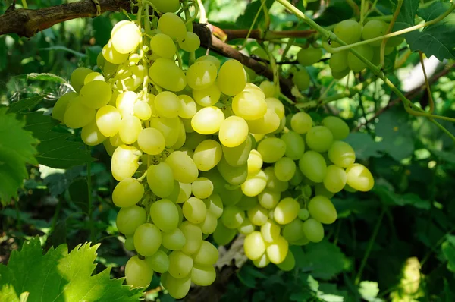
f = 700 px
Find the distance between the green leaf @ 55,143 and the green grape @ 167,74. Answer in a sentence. distance from the green leaf @ 55,143 to the green grape @ 167,74 is roughly 9.3 cm
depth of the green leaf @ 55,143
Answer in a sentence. The camera is separated from the green leaf @ 55,143 by 48.1 cm.
